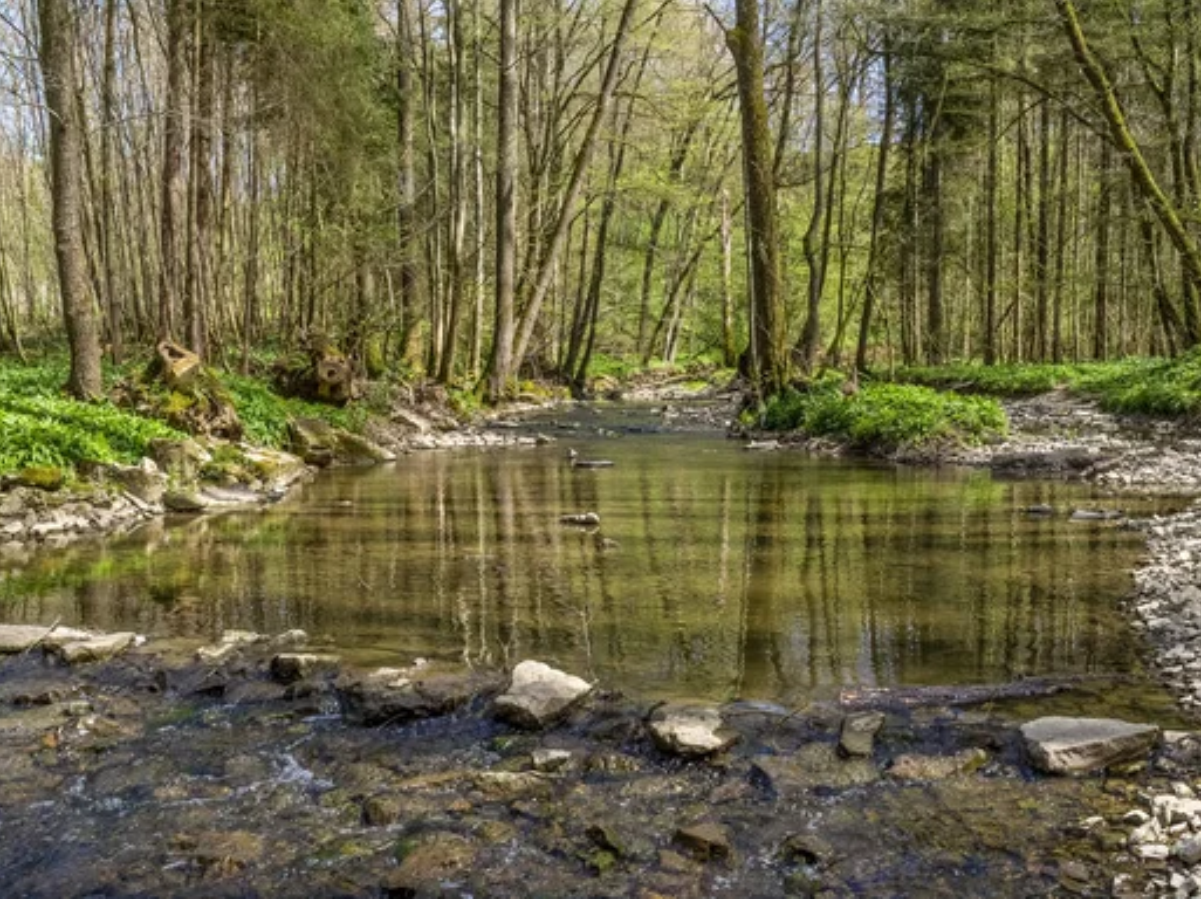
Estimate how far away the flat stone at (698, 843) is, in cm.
289.6
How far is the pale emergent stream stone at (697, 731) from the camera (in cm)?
357.6
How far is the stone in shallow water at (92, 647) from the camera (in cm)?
464.6
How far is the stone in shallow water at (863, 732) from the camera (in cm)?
363.8
